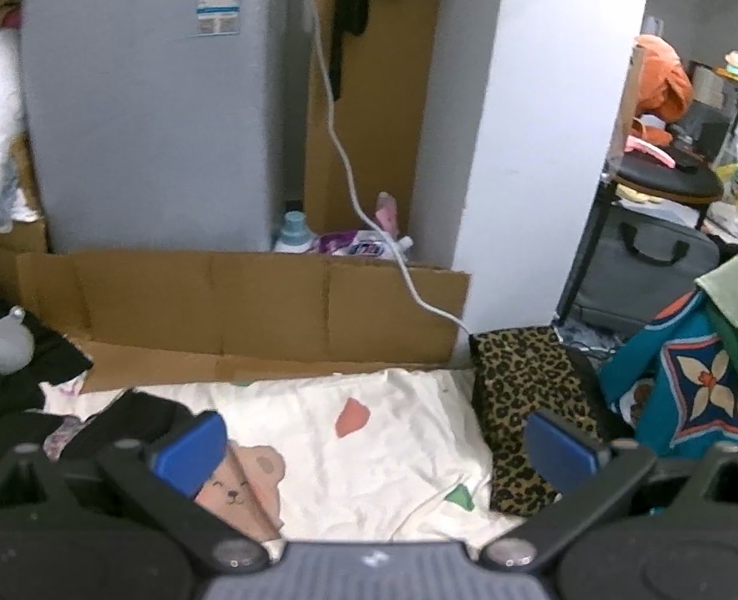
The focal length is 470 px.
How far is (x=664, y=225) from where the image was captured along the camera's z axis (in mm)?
958

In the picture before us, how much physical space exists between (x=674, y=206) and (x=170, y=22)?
1.152 metres

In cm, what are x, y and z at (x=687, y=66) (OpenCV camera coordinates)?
(224.9, -168.4, 246.5)

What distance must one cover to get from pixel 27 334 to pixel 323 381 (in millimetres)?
599

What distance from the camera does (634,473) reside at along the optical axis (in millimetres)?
76

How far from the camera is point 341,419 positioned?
2.572 ft

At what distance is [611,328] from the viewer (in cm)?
108.1

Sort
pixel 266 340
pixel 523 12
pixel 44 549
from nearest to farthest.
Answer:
pixel 44 549, pixel 523 12, pixel 266 340

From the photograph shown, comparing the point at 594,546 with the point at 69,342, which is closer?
the point at 594,546

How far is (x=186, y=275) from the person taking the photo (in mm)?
807

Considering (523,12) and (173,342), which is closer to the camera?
(523,12)

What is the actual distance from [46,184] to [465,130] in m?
0.776

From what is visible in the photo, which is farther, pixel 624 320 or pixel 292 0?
pixel 624 320

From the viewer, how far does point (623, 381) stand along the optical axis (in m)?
0.747

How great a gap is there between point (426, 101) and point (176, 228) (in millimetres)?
567

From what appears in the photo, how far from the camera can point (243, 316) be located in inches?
33.53

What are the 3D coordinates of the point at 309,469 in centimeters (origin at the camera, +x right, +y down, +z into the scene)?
(-9.4, 26.3, 69.2)

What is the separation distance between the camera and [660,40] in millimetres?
993

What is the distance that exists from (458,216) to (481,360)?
251 mm

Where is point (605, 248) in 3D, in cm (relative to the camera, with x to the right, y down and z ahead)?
(55.3, -12.3, 99.7)

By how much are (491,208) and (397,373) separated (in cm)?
33.7

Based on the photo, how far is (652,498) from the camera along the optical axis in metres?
0.076

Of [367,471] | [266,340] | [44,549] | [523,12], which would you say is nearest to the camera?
[44,549]
